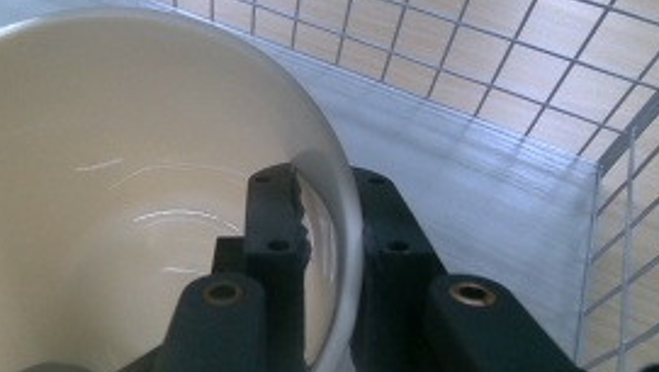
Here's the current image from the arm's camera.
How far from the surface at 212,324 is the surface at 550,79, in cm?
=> My estimate is 31.4 cm.
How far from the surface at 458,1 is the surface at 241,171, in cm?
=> My estimate is 26.8 cm.
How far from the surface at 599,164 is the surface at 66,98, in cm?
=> My estimate is 23.7 cm.
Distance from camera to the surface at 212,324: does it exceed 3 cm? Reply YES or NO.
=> YES
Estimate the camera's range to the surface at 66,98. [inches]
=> 5.8 in.
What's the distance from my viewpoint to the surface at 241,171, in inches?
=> It's 6.7 in away.
